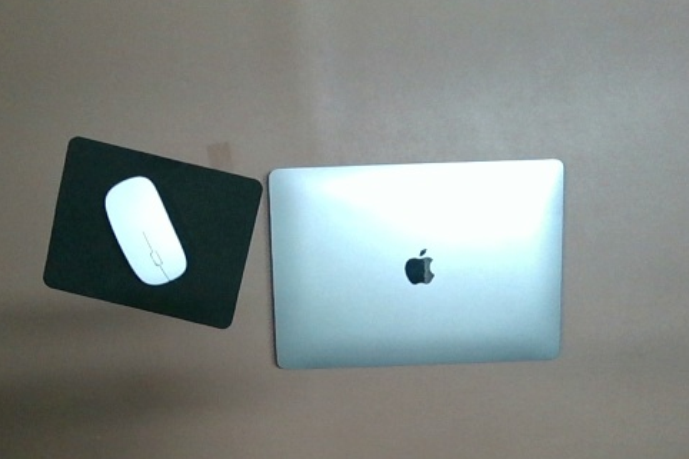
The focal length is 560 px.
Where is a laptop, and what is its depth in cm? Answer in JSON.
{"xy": [410, 263], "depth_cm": 58.0}
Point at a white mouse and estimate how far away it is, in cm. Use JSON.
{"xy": [137, 216], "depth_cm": 56.0}
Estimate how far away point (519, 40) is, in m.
0.557
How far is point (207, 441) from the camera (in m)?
0.611
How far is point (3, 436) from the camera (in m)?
0.611
